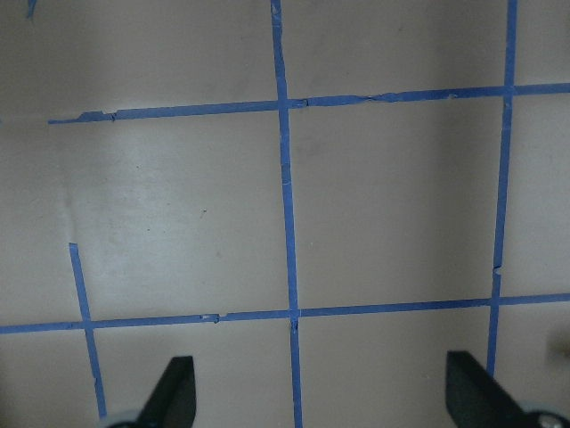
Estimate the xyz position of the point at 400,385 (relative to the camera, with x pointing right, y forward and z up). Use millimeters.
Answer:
(142, 520, -215)

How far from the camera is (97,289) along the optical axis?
0.49m

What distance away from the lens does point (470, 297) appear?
1.615ft

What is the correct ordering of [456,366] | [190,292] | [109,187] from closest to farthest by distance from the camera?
[456,366]
[109,187]
[190,292]

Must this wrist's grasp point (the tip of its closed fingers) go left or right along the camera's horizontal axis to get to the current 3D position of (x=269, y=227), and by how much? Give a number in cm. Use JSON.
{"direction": "left", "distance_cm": 3.2}

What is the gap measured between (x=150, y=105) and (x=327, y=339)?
0.34 metres

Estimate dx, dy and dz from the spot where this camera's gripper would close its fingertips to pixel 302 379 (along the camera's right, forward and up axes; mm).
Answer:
(8, 357, -148)

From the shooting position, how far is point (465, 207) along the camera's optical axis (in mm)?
467

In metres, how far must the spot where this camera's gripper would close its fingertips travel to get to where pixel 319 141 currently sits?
0.32

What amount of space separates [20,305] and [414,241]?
1.546 ft

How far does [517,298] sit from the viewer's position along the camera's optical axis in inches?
19.41

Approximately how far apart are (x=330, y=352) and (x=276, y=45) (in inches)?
14.14

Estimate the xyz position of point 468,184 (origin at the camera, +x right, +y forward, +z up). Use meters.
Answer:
(0.202, 0.460, 0.033)

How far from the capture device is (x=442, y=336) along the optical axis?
19.85 inches

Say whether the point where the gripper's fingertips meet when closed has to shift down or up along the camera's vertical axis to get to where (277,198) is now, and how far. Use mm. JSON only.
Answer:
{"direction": "up", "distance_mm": 75}

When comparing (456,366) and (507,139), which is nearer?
(456,366)

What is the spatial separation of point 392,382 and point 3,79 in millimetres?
562

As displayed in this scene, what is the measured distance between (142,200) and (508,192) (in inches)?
16.11

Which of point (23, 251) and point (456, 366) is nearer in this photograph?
point (456, 366)

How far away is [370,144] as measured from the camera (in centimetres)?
45.0

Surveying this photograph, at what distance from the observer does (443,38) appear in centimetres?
42.5

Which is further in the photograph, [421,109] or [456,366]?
[421,109]

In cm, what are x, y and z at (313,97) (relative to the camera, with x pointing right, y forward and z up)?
(2.8, 43.8, 12.3)

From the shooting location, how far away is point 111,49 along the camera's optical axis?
0.43 metres

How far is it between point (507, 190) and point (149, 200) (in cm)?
40.0

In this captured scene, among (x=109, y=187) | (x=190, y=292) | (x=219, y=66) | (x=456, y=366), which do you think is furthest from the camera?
(x=190, y=292)

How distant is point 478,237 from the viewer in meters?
0.47
